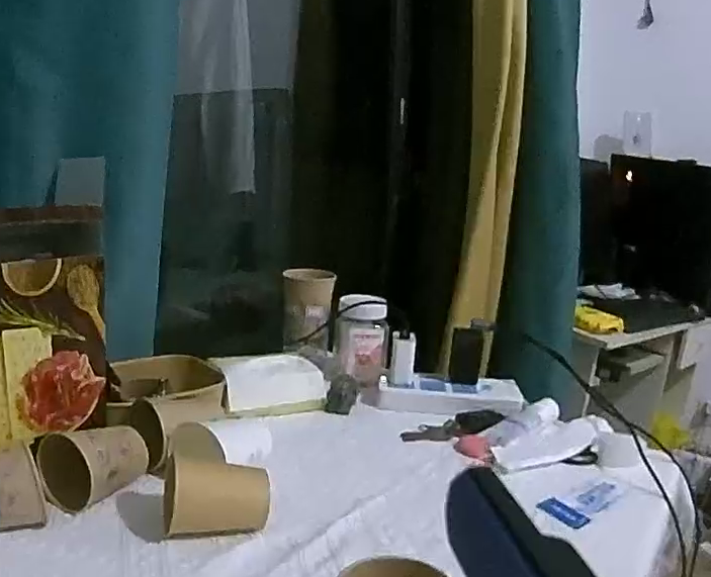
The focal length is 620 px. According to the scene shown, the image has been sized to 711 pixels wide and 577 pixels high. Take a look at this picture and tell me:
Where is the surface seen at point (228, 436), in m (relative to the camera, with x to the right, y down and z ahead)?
(-0.112, 0.133, 0.539)

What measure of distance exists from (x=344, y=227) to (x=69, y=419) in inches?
38.62

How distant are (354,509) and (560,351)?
85.5 centimetres

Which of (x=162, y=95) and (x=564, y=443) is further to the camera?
(x=564, y=443)

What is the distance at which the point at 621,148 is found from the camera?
2.128 meters

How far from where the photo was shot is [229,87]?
155.0 cm

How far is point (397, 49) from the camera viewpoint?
4.288 ft

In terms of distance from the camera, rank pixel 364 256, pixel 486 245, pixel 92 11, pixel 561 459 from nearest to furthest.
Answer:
pixel 92 11 < pixel 561 459 < pixel 486 245 < pixel 364 256

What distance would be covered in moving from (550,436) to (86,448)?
1.686ft

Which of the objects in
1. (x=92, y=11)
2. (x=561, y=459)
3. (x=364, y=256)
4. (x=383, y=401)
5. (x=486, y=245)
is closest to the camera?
(x=92, y=11)

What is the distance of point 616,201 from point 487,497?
2.047 metres

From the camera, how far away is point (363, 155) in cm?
139.5

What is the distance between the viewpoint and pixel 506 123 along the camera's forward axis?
121.2cm

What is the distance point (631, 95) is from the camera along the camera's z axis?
209.9cm

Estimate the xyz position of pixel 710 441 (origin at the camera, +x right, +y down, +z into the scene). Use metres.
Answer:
(1.362, 0.541, 2.008)

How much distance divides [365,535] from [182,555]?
0.522 ft

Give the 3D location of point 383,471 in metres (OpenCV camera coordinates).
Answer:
(0.034, 0.189, 0.631)

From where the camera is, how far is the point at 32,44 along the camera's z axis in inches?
20.85

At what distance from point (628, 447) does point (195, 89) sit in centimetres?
138.0

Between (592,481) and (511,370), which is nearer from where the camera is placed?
(592,481)

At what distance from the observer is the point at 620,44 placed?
2100mm

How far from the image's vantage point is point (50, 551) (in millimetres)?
418

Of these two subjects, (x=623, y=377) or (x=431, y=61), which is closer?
(x=431, y=61)
